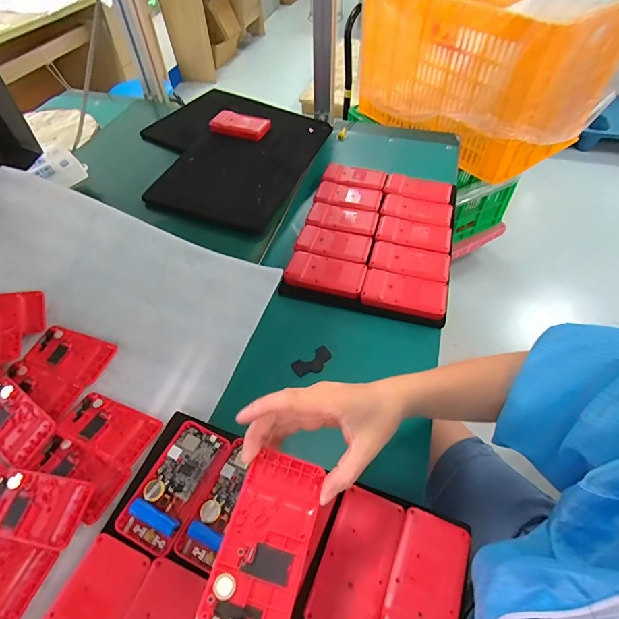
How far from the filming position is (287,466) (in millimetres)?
311

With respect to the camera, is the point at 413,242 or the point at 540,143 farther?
the point at 540,143

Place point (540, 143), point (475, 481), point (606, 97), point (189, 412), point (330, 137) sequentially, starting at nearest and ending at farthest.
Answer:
point (189, 412)
point (475, 481)
point (330, 137)
point (540, 143)
point (606, 97)

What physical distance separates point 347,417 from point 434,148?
0.769 m

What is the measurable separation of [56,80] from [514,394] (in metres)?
2.224

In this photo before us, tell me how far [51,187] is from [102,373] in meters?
0.259

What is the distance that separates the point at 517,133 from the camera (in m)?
1.003

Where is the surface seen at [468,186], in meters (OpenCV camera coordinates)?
(0.568, -0.439, 1.349)

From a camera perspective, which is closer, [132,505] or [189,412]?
[132,505]

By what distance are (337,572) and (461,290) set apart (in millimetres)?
1670

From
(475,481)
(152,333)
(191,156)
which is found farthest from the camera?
(191,156)

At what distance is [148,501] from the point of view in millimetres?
385

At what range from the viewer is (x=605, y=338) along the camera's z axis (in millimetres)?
352

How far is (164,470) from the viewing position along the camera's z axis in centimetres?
40.6

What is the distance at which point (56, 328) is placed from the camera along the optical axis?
539 mm

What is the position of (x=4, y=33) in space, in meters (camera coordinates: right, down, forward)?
(-1.140, -1.032, 1.414)

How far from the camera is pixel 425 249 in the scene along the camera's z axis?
613 mm

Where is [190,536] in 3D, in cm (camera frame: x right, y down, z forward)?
(-11.6, 22.0, 36.8)

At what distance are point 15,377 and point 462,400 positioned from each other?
55.2cm

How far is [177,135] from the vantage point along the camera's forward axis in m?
0.800

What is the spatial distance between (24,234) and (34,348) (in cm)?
15.7

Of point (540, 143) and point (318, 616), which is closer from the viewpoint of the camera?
point (318, 616)

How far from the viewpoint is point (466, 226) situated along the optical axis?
151.1 cm
